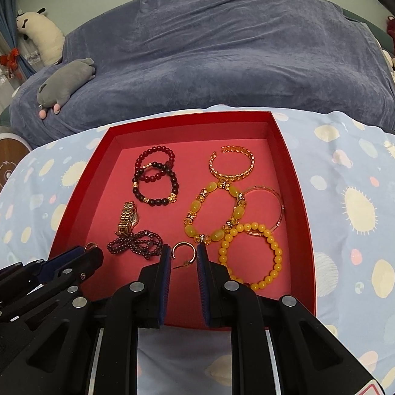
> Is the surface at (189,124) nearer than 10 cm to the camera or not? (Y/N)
N.
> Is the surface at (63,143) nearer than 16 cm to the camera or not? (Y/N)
N.
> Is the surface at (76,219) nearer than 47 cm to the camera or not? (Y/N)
Y.
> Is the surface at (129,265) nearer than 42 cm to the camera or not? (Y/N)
Y.
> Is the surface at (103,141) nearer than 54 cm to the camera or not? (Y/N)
Y.
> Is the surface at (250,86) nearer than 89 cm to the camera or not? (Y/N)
Y.
